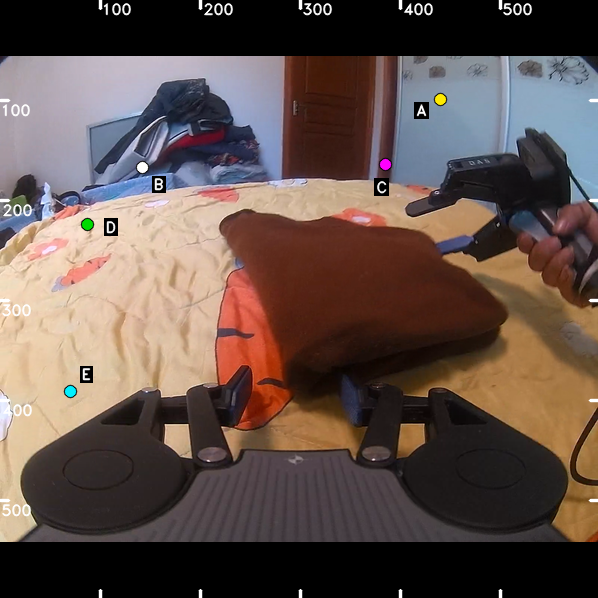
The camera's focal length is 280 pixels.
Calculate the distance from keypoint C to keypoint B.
Estimated: 1.566 m.
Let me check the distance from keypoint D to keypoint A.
Around 1.480 m, point to point.
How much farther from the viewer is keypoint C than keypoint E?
Keypoint C sits 1.375 m further back.
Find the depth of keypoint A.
0.933 m.
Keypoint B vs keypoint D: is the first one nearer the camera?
No
